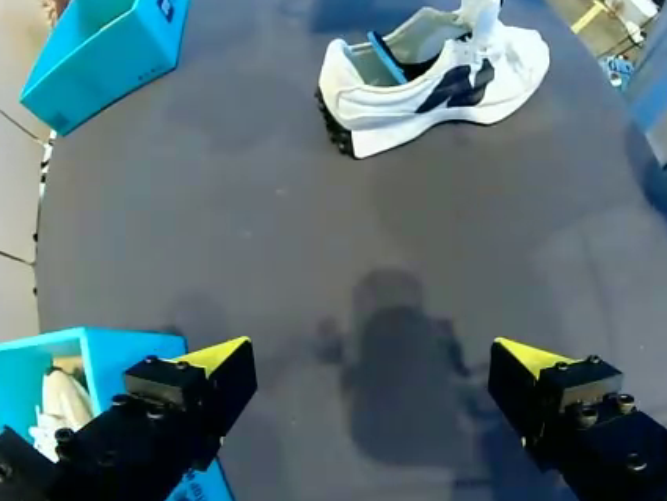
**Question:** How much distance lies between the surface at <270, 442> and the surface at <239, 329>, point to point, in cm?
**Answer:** 12.1 centimetres

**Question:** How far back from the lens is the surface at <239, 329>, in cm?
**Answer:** 32.4 centimetres

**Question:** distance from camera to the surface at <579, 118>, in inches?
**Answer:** 12.2 inches

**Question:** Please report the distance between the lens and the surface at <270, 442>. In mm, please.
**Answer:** 292 millimetres

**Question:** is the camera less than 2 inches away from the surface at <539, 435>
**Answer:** no

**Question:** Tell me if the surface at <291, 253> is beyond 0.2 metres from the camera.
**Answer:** yes

